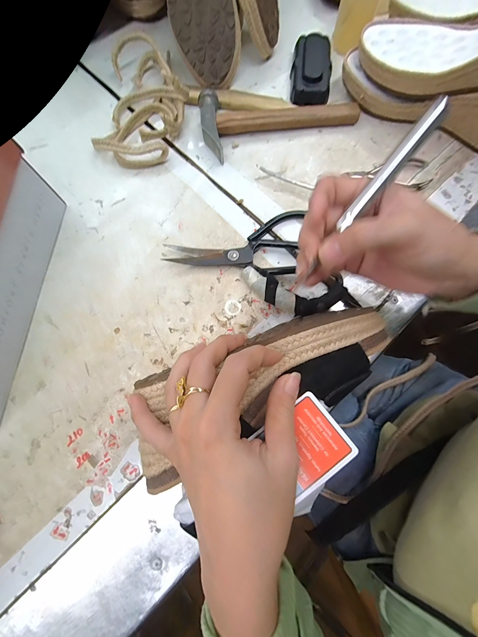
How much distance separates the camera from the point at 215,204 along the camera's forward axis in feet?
1.038

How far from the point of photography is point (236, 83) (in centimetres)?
37.3

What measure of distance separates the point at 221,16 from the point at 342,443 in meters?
0.475

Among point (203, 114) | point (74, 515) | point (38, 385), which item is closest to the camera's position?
point (74, 515)

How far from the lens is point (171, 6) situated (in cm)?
31.8

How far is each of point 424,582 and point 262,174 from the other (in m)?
0.386

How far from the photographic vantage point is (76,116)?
1.169 feet

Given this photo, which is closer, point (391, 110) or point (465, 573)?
point (465, 573)

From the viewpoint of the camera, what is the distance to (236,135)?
0.343m

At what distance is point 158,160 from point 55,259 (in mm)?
172

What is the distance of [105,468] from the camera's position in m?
0.237

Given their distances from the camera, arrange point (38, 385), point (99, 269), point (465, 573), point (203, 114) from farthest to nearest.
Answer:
1. point (203, 114)
2. point (99, 269)
3. point (38, 385)
4. point (465, 573)

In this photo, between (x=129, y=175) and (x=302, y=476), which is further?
(x=129, y=175)

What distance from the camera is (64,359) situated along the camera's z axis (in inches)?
10.43

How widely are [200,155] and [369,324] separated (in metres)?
0.294

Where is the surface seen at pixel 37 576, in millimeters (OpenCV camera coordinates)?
(-166, 213, 216)

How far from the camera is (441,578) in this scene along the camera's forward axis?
15.4cm

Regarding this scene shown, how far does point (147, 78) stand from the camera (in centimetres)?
38.0

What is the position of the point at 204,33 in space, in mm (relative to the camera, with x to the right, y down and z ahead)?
(-42, -351, 322)

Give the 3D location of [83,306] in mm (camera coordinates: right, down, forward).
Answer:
(-165, -13, 279)

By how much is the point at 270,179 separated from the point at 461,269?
0.758 ft

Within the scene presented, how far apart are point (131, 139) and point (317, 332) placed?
35.0cm
